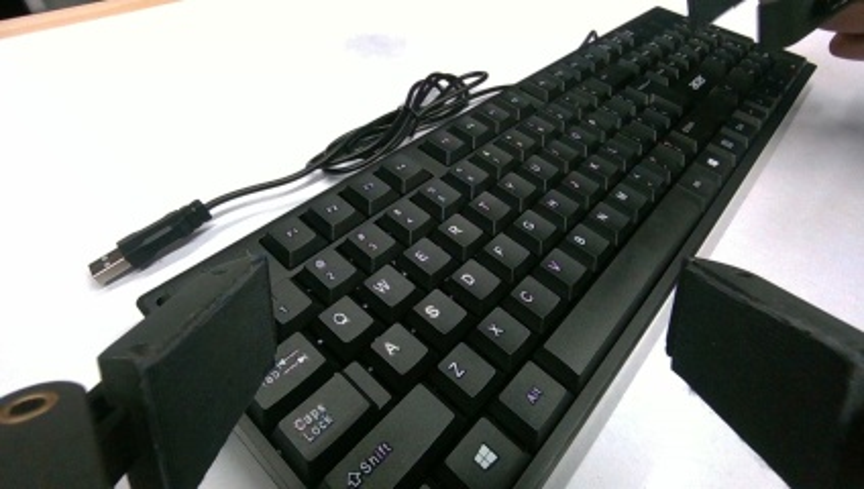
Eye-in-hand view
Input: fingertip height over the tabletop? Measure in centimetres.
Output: 5.4 centimeters
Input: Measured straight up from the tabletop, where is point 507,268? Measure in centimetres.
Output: 1.9 centimeters
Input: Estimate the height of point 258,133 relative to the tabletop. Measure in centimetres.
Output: 0.0 centimeters
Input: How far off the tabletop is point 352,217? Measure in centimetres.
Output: 2.0 centimeters
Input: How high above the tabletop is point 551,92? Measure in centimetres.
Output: 2.1 centimeters
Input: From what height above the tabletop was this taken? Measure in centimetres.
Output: 14.1 centimeters
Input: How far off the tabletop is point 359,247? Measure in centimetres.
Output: 2.1 centimeters
